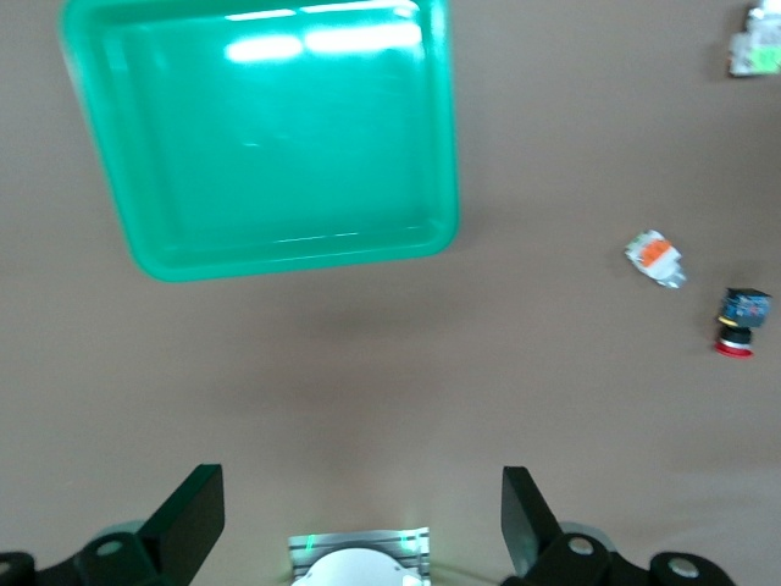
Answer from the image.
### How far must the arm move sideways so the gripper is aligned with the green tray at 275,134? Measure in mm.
108mm to the left

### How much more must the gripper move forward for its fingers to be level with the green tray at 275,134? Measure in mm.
about 321mm

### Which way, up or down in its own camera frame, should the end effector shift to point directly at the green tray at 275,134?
up

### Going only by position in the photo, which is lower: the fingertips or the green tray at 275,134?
the fingertips

